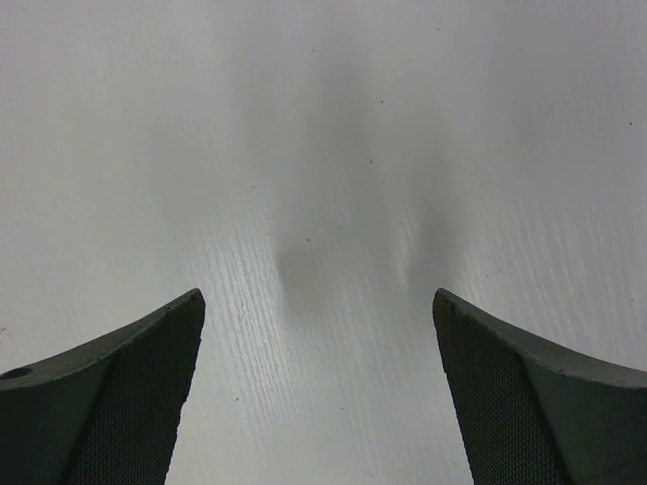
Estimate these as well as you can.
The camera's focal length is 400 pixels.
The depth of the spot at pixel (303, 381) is 200 mm.
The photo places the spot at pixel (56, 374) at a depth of 74 mm.
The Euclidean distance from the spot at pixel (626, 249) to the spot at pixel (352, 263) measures 123 mm.
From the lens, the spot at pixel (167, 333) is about 113 mm away.
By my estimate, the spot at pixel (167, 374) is 113 mm from the camera.
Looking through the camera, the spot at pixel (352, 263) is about 192 mm away.
